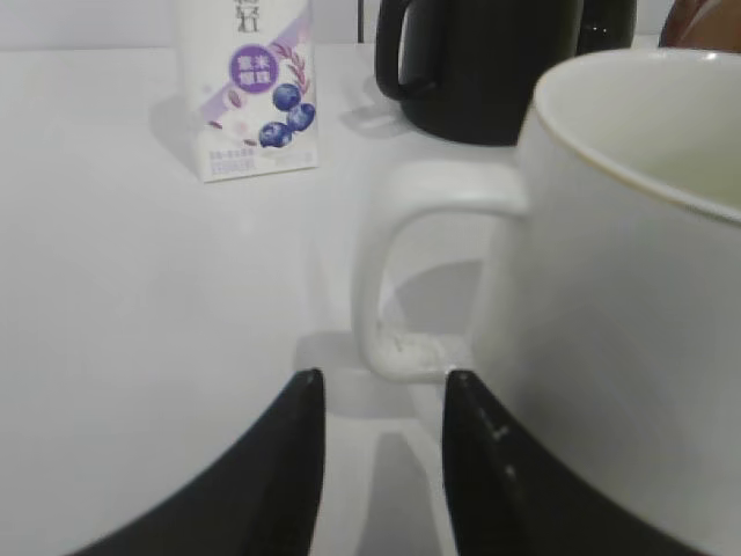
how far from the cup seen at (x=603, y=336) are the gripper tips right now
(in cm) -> 4.9
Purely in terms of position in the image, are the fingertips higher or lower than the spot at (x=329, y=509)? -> higher
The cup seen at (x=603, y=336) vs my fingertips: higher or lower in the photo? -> higher
